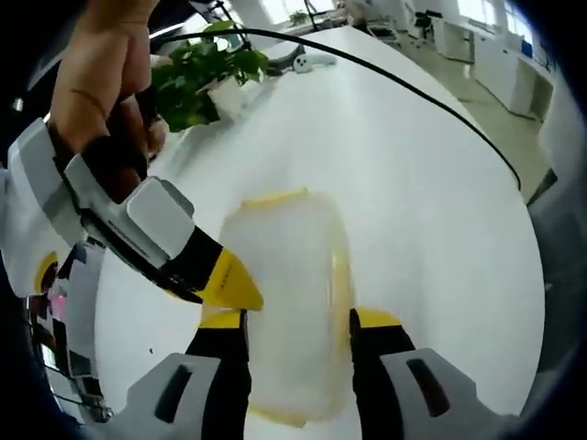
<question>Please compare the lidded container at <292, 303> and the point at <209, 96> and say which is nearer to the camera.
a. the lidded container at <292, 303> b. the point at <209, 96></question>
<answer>a.</answer>
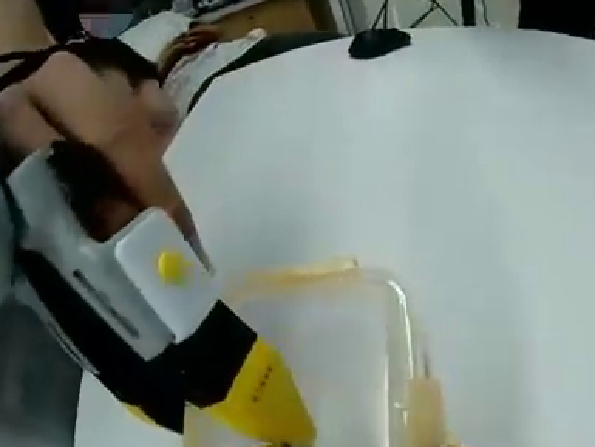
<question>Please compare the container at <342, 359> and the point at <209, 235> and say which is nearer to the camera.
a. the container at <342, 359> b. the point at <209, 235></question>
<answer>a.</answer>
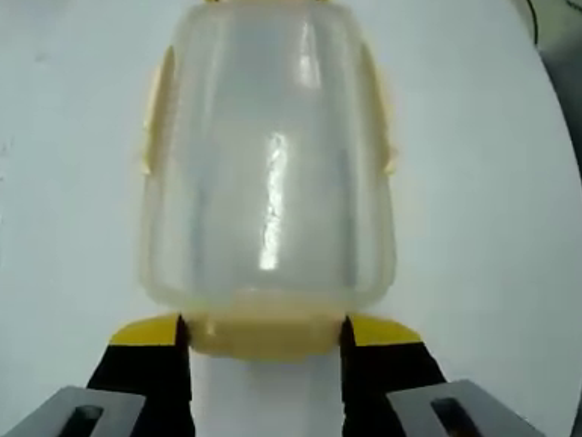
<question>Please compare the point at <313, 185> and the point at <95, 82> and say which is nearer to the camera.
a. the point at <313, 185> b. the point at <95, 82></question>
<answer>a.</answer>
